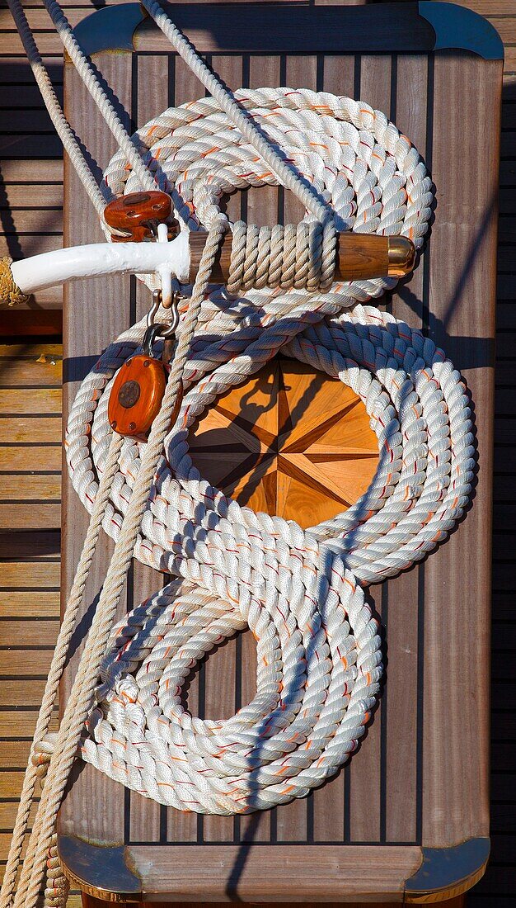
Along its longest axis, how long is the wooden handle with brass ferrule at [347, 256] in meters? Number only. 0.3
What's the biggest dimension of the white rope coil at [245, 541] in meters? Number only. 1.0
Width of the wooden pulley block at [139, 391] please. I need it in meters. Number only. 0.1
For a 0.1 m opening, is the wooden handle with brass ferrule at [347, 256] narrow enough? yes
Measured side to side, is the white rope coil at [245, 541] larger than 0.32 m? yes
